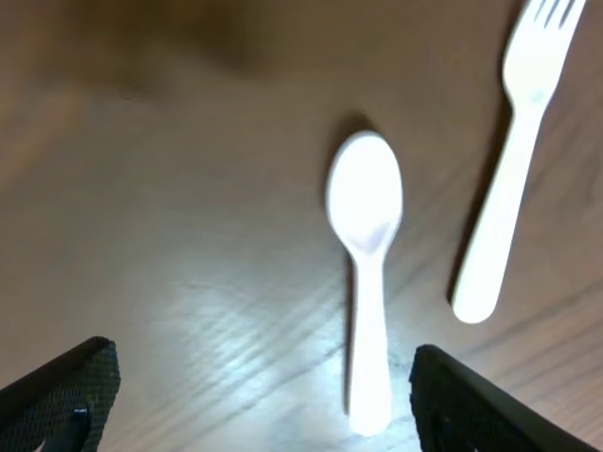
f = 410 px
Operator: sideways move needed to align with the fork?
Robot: 11.7 cm to the right
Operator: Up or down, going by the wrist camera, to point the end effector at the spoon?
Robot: Up
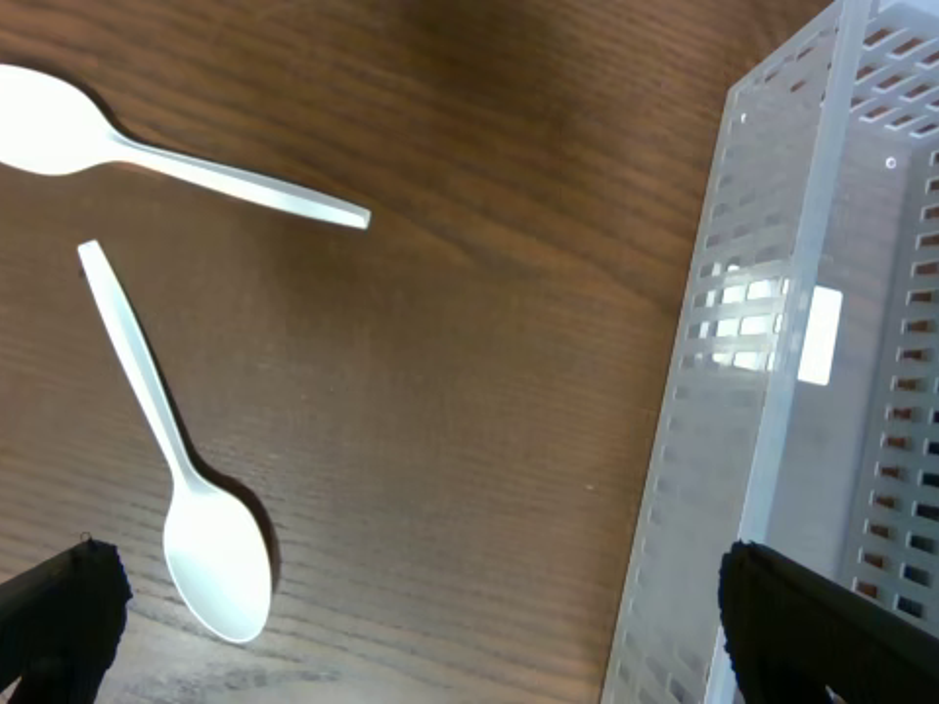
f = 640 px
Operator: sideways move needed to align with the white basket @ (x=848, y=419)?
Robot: 20.7 cm to the right
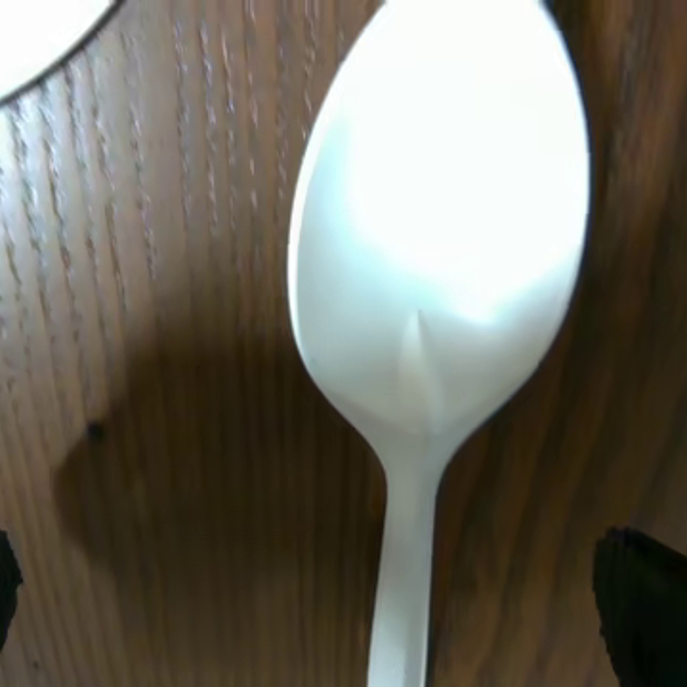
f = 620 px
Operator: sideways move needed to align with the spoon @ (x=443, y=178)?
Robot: 2.0 cm to the right
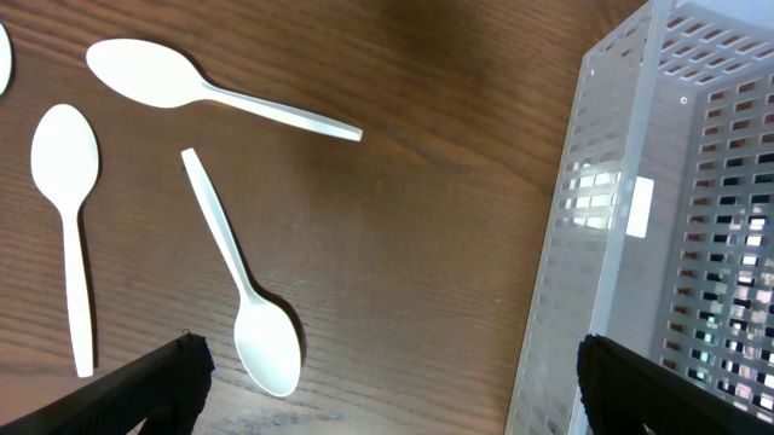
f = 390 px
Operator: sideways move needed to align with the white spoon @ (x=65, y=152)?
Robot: 20.3 cm to the left
